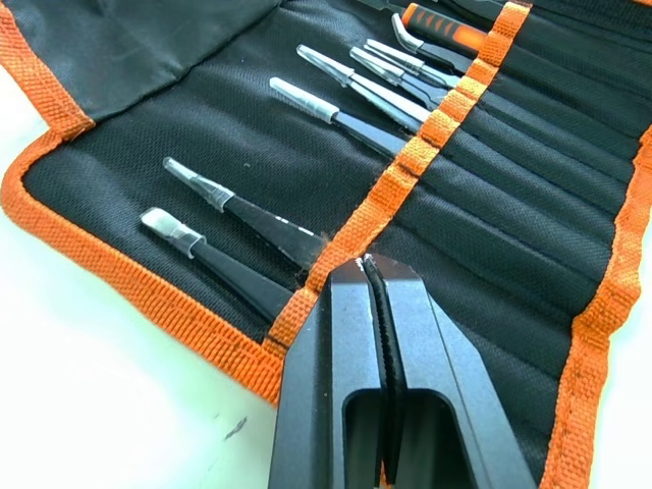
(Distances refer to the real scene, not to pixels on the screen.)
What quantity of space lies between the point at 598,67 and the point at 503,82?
3.6 centimetres

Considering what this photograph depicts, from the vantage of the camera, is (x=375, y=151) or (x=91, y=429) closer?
(x=91, y=429)

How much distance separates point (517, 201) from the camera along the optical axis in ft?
0.40

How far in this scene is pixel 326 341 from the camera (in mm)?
67

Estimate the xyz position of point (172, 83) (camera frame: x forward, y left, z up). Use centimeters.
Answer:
(13.8, 5.3, 5.5)

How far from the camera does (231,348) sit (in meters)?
0.10

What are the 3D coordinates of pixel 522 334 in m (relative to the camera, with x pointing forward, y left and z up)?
(0.104, -0.051, -0.024)

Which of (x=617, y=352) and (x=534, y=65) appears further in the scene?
(x=534, y=65)

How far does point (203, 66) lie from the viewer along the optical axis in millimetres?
144

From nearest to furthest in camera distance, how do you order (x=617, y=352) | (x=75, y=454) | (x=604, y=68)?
(x=75, y=454) → (x=617, y=352) → (x=604, y=68)

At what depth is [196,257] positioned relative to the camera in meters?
0.10

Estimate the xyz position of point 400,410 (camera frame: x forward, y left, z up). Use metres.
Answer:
(0.059, -0.011, -0.025)

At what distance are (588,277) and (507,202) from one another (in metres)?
0.03

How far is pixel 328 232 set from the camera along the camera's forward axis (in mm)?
117

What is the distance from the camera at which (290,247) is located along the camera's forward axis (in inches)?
4.35

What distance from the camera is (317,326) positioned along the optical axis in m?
0.07

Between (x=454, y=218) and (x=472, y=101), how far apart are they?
0.174ft

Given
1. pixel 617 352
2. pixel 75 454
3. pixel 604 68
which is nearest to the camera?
pixel 75 454

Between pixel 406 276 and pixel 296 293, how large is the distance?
30 millimetres

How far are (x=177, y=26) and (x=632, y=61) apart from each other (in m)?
0.17

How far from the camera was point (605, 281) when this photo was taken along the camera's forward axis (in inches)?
4.28

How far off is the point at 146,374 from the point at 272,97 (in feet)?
0.32

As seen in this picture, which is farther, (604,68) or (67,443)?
(604,68)
